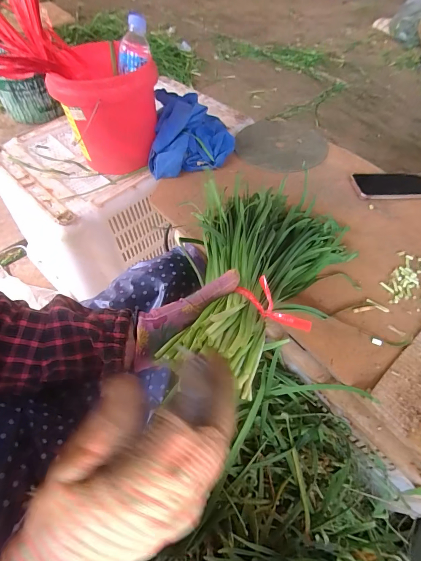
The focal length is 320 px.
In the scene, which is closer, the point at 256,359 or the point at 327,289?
the point at 256,359

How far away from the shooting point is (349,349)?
0.437 metres

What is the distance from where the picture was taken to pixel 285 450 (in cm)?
43.4

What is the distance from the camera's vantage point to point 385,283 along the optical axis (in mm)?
503

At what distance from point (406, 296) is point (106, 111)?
60.7 centimetres

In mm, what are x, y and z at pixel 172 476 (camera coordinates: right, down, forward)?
(-20, 102, 165)

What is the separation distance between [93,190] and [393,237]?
0.605 meters

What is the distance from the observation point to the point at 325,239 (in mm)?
536

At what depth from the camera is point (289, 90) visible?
174.6 centimetres

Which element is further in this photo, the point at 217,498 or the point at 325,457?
the point at 325,457

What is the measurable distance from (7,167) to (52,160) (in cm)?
9.7

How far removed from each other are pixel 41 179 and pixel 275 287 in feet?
1.924

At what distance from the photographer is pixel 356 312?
47.1 centimetres

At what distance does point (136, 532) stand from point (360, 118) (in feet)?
6.131

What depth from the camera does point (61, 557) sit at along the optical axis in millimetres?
162

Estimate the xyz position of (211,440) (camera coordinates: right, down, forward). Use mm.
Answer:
(0, 89, 176)

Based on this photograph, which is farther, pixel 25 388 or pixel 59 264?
pixel 59 264

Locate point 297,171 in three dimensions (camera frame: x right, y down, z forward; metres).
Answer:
(0.186, -0.234, 0.674)

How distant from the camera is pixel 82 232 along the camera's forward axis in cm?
62.5

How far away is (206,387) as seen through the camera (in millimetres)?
185

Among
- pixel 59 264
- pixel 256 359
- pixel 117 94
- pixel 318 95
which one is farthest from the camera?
pixel 318 95

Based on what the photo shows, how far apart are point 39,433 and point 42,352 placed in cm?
8.2

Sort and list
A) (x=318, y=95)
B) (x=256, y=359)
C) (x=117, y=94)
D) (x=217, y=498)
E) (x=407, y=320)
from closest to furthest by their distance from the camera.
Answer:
(x=256, y=359) → (x=217, y=498) → (x=407, y=320) → (x=117, y=94) → (x=318, y=95)
